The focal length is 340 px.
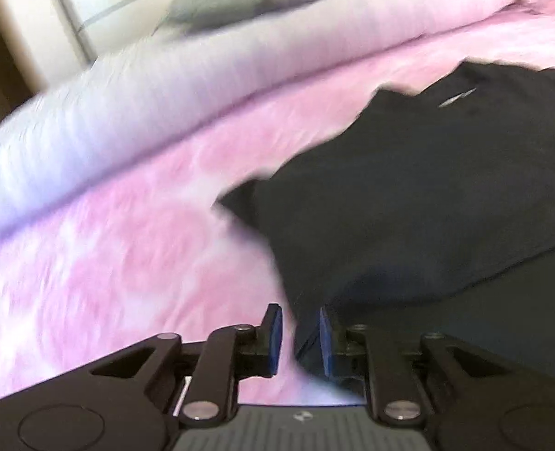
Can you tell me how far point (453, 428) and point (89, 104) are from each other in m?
0.53

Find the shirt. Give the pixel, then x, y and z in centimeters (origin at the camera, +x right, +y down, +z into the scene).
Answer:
(471, 193), at (15.8, -2.8, 25.2)

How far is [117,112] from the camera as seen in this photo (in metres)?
0.42

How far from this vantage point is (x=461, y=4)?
0.50 m

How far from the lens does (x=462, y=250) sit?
21.8 cm

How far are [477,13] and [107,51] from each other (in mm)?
1644

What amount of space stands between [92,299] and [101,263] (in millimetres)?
48

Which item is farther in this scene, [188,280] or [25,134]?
[25,134]

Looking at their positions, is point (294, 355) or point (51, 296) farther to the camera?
point (51, 296)

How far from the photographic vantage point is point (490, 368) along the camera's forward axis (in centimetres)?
7.2

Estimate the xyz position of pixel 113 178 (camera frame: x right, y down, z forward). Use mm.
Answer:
(-242, -69, 470)

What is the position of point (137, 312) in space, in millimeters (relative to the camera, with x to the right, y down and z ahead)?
(-126, 76, 286)

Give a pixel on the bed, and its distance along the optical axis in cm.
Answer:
(92, 267), 35.1 cm

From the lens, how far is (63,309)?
12.58 inches

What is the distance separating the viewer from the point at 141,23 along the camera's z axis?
56.08 inches

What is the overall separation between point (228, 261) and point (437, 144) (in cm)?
22.4

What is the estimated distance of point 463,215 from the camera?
23.9cm

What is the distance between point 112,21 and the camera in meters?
1.37
